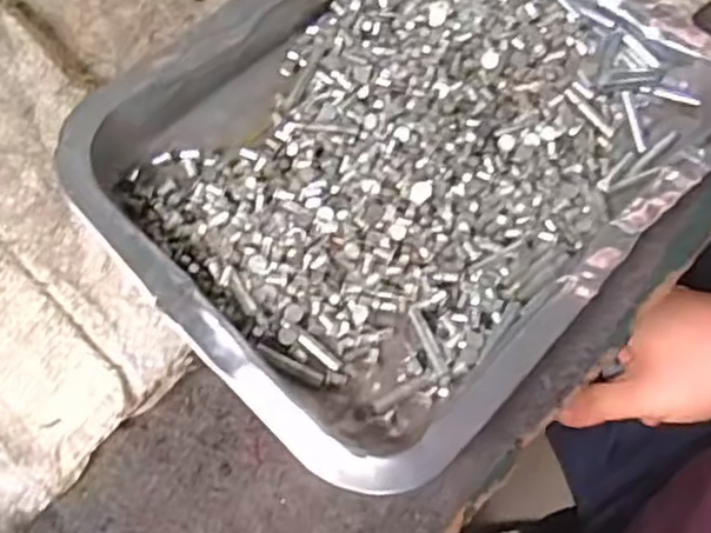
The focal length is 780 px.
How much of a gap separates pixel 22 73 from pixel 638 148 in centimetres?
26.8

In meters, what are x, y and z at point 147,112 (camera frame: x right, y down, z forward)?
(-0.081, -0.060, 0.298)

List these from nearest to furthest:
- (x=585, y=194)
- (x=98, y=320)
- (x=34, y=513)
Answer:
(x=34, y=513), (x=98, y=320), (x=585, y=194)

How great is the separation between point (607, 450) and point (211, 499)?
30.8cm

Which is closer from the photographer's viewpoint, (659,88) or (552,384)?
(552,384)

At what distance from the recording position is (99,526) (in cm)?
26.4

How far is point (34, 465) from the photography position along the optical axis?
0.875 feet

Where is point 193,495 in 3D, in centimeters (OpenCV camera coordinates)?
(-5.6, 7.9, 27.1)

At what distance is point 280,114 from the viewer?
328 mm

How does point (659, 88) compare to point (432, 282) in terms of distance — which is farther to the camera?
point (659, 88)

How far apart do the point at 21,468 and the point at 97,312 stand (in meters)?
0.061

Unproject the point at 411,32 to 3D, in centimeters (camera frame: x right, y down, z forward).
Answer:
(2.4, -10.4, 34.5)

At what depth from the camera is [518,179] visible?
1.076 feet

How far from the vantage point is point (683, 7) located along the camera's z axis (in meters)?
0.379

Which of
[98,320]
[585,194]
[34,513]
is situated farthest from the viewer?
[585,194]

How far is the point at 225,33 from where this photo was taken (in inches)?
12.27

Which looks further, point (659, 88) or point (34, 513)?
point (659, 88)

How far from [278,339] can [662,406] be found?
0.232 metres

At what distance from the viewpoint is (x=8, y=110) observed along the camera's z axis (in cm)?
31.9

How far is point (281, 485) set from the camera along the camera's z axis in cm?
27.6

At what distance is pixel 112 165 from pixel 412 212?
0.120m

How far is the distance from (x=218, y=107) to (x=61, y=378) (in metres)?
0.127

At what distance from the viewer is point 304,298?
293 millimetres
